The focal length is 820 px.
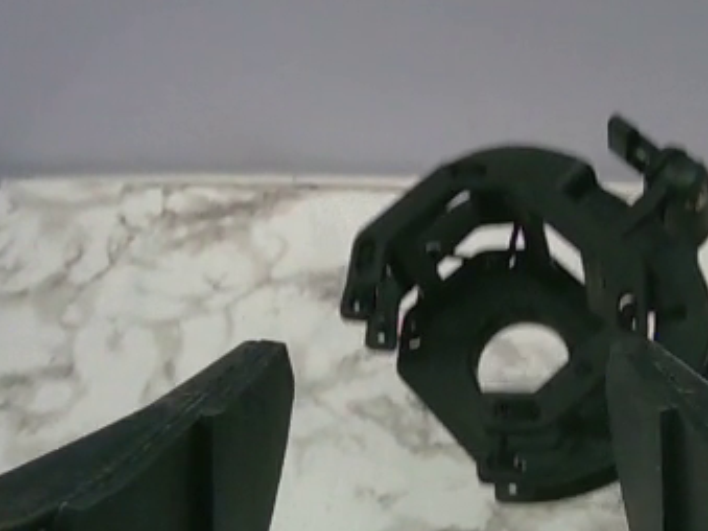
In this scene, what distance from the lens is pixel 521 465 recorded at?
0.21 m

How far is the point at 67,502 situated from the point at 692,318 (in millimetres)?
171

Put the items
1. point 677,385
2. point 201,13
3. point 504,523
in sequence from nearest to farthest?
point 677,385 < point 504,523 < point 201,13

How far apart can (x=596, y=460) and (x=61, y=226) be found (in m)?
0.62

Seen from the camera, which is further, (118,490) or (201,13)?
(201,13)

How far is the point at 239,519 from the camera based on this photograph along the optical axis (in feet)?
0.41

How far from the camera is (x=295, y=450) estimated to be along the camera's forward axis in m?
0.55

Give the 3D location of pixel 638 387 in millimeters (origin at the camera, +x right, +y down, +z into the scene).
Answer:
(44, 19, 122)

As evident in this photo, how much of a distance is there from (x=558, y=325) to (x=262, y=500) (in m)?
0.14

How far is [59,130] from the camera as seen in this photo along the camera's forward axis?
70.4cm

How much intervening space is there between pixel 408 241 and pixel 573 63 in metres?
0.26

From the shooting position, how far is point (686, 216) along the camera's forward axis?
231 mm

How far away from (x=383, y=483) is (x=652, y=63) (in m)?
0.30

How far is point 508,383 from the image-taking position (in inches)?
20.17

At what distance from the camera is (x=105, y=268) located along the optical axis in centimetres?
69.5

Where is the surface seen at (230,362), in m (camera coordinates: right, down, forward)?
(-0.019, 0.015, 0.136)

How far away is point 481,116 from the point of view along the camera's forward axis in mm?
530

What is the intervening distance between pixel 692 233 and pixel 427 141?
0.36m

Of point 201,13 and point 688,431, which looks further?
point 201,13

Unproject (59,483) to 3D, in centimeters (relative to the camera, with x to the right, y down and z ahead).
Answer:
(-3.0, 2.2, 9.0)

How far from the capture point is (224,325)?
2.039 feet

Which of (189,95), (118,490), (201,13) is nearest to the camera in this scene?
(118,490)
